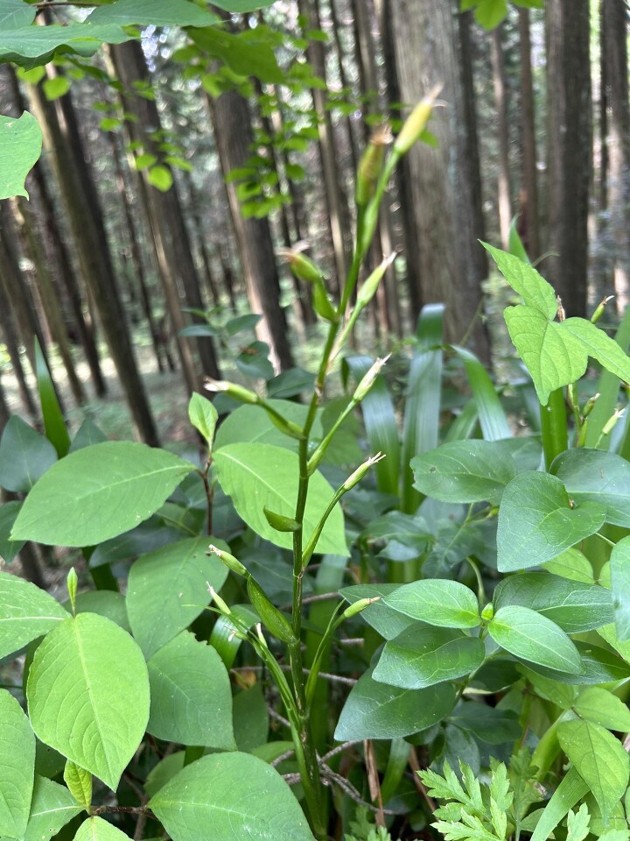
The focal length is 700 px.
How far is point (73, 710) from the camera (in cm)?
28.9
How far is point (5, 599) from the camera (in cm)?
31.6
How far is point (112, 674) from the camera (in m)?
0.298
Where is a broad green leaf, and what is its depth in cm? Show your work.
Pixel: (99, 493)
Edges: (13, 528), (188, 462)
Size in pixels = sqrt((188 - 13)**2 + (528 - 462)**2) = 187 px
True size ~ 9.8 cm
Distance = focal length * true size / size in pixels = 700 * 9.8 / 187 = 36.7 cm
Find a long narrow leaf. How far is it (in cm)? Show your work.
Pixel: (422, 399)
Edges: (408, 512), (434, 304)
Size in pixels = sqrt((434 - 408)**2 + (512 - 304)**2) = 210 px
True size ~ 17.4 cm
Distance = focal length * true size / size in pixels = 700 * 17.4 / 210 = 58.0 cm
